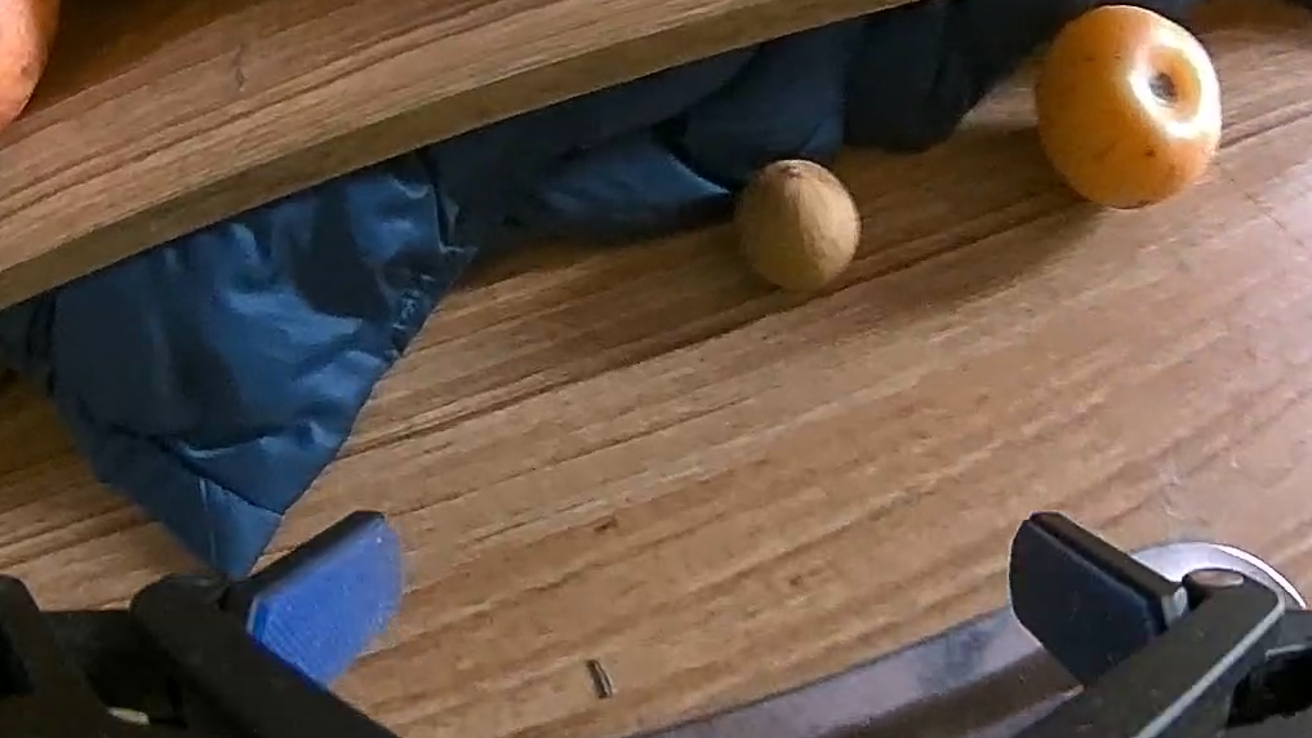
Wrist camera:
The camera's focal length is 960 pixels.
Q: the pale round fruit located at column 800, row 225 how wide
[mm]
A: 27 mm
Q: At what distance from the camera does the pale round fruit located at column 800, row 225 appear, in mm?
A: 196 mm
